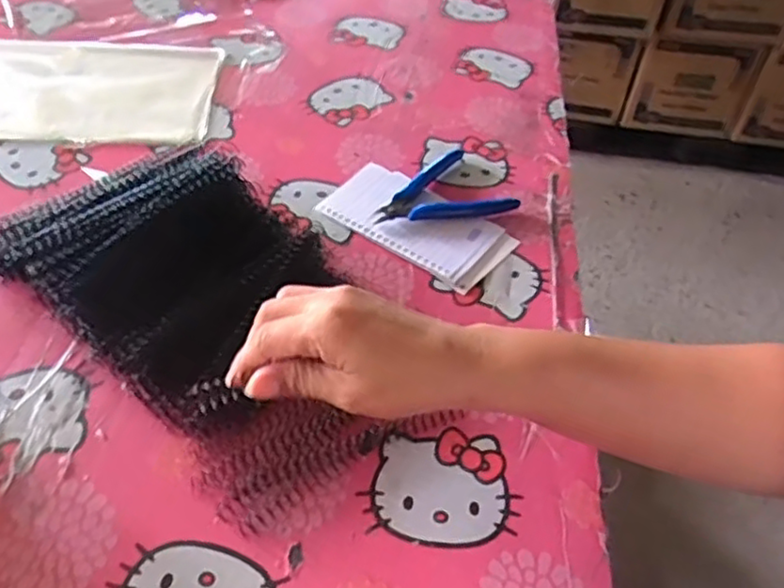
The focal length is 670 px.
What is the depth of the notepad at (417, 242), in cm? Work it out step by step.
Opposite edges: (345, 181), (495, 267)
True span across the line of sight ~ 14.2 cm
Span in the image = sqrt((495 - 345)**2 + (267 - 181)**2) = 173 px
Depth = focal length * true span / span in the image = 670 * 14.2 / 173 = 55.0 cm
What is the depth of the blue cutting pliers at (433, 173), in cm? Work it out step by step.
Opposite edges: (378, 210), (520, 201)
True span across the line of sight ~ 12.0 cm
Span in the image = sqrt((520 - 378)**2 + (210 - 201)**2) = 142 px
Depth = focal length * true span / span in the image = 670 * 12.0 / 142 = 56.6 cm
